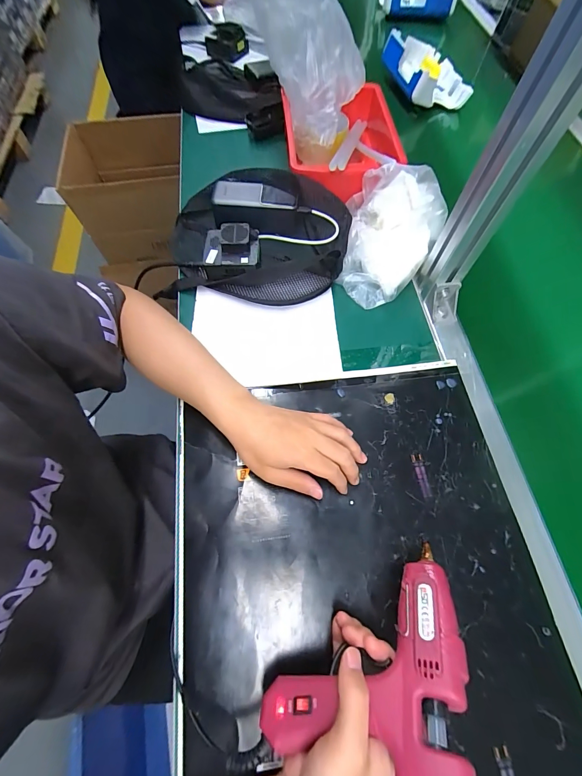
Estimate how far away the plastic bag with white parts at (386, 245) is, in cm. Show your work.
Endpoints: (426, 165), (350, 297)
Physical span ≈ 21.9 cm
Span in the image = sqrt((426 - 350)^2 + (297 - 165)^2) = 152 px
Focal length ≈ 330 px
Depth = focal length * physical span / span in the image = 330 * 21.9 / 152 = 47.5 cm
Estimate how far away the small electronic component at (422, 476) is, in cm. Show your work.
Endpoints: (415, 453), (428, 498)
Physical span ≈ 5.5 cm
Span in the image = sqrt((428 - 415)^2 + (498 - 453)^2) = 47 px
Depth = focal length * physical span / span in the image = 330 * 5.5 / 47 = 38.6 cm
